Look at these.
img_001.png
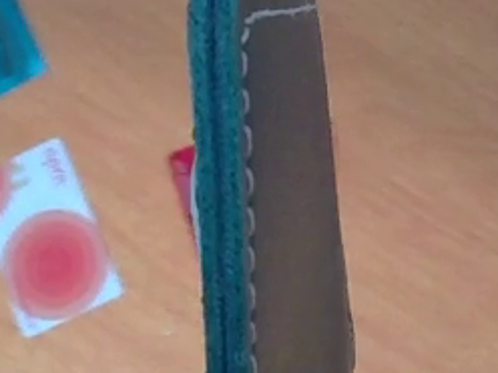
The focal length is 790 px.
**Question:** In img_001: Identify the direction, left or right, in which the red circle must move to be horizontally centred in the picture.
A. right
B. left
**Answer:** A. right

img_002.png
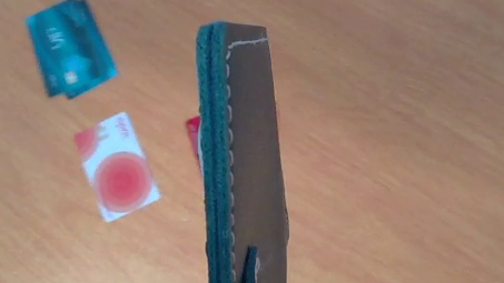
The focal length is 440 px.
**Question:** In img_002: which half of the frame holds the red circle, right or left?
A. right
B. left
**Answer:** B. left

